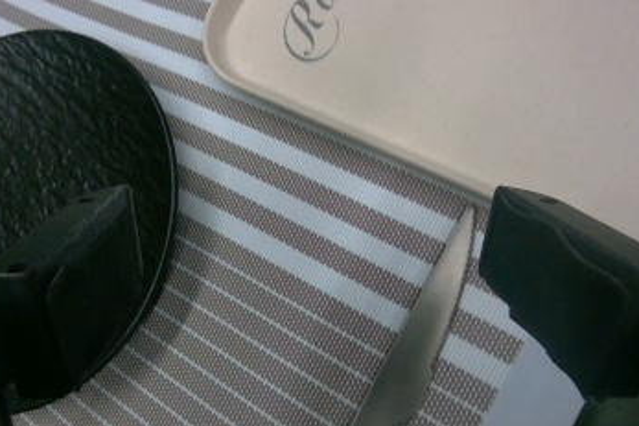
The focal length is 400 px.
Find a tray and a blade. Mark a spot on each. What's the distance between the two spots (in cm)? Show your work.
Tray: pixel (505, 91), depth ~ 17.8 cm
Blade: pixel (396, 393), depth ~ 17.0 cm
Difference in the image plane ~ 14.2 cm
Depth difference = 17.8 - 17.0 = 0.8 cm
Total distance = sqrt(difference in the image plane**2 + depth difference**2) = sqrt(14.2**2 + 0.8**2) = 14.2 cm
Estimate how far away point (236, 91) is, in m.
0.214
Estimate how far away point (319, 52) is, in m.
0.203
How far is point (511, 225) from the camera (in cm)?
8.4
